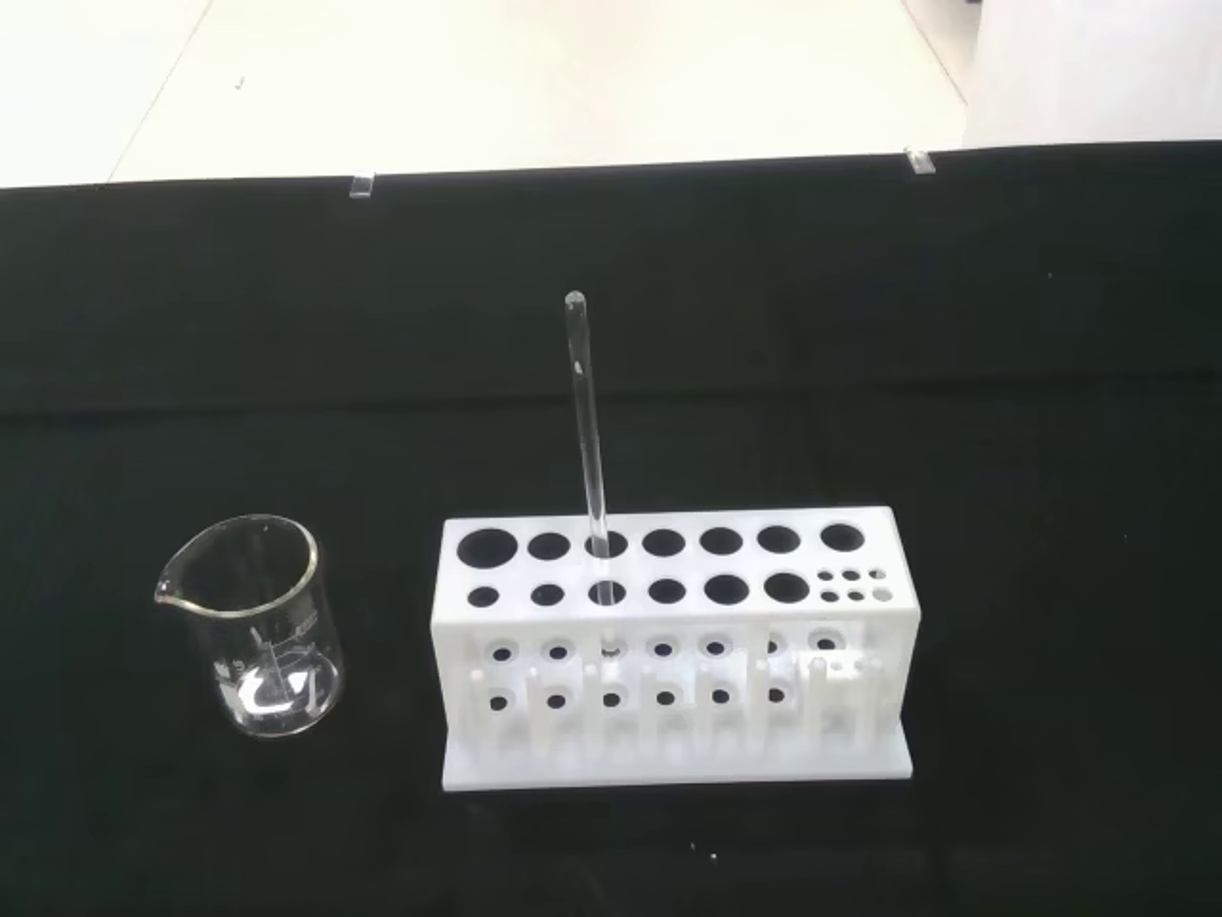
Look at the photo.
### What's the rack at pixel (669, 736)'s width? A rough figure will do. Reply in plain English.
It's about 5 inches across.

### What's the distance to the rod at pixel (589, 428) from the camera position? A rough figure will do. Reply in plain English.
20 inches or so.

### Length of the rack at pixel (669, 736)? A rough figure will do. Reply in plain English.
About 9 inches, I think.

